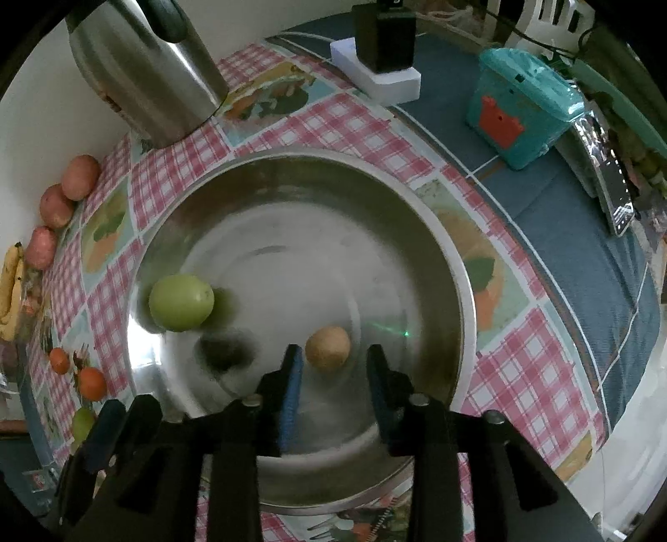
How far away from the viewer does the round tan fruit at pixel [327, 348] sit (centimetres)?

About 12.9 centimetres

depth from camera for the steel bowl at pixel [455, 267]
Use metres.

About 0.120 metres

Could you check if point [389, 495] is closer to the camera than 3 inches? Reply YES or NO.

NO

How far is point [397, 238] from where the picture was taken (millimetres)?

About 147 millimetres

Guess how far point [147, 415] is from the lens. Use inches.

About 3.7 inches

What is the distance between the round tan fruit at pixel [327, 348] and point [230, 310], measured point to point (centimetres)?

About 8.0 centimetres

